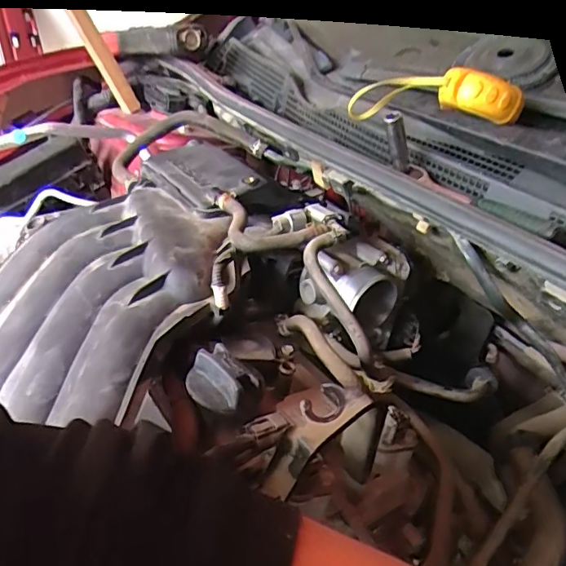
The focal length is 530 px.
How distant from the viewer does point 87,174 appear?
796 mm

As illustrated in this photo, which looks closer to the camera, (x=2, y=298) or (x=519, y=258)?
(x=519, y=258)

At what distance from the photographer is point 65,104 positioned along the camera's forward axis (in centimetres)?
79.1

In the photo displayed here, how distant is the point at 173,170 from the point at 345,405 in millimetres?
360

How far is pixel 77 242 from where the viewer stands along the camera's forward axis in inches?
20.33

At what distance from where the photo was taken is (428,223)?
463 mm

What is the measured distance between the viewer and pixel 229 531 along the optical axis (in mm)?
233

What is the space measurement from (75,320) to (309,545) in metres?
0.28

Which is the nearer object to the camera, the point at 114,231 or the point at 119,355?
the point at 119,355

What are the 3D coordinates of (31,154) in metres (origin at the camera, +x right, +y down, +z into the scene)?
(-0.344, -0.176, 0.721)

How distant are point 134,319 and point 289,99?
33.8 cm

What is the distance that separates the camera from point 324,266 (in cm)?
48.0

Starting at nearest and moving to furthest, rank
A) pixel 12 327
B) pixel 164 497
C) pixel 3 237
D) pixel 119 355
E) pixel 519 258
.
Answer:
pixel 164 497 → pixel 519 258 → pixel 119 355 → pixel 12 327 → pixel 3 237

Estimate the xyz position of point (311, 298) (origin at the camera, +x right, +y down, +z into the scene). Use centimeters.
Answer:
(2.7, 1.5, 50.3)

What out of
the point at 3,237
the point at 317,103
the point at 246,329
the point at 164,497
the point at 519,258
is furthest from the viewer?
the point at 3,237

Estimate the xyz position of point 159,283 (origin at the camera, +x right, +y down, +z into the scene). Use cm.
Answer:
(-10.3, 0.0, 44.0)

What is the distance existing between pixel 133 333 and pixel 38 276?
142 millimetres

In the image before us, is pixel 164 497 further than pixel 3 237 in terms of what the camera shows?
No

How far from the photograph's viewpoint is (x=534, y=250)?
313 mm

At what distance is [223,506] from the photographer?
9.32 inches

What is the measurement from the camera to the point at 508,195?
1.305 ft

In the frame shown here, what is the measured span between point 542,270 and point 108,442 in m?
0.26

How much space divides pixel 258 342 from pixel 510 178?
25.4cm
